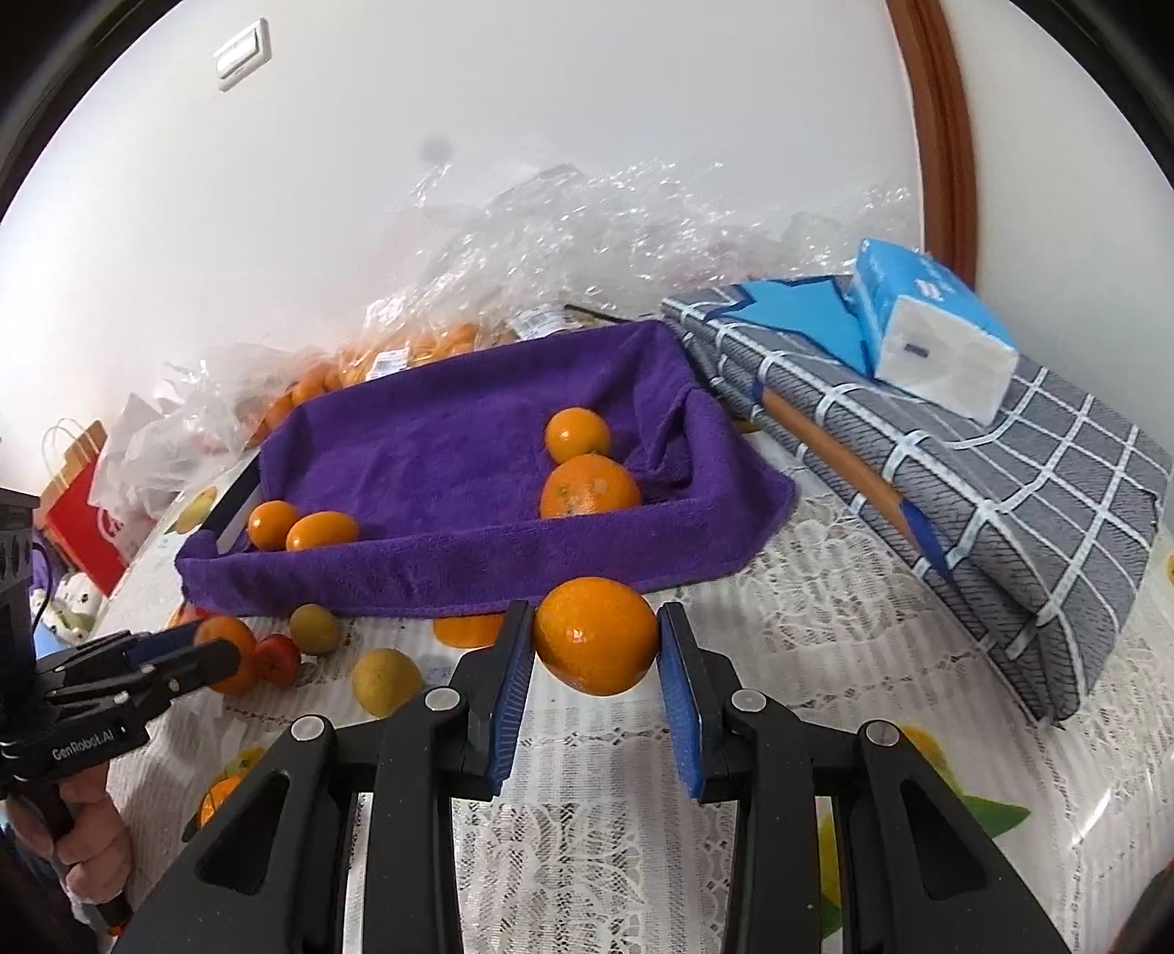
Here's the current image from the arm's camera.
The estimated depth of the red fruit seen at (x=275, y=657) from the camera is 157 millimeters.
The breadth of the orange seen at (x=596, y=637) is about 31 millimeters.
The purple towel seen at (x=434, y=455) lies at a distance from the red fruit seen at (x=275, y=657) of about 166 millimeters.
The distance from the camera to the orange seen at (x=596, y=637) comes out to 103 millimeters.
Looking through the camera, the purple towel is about 283 millimeters away.
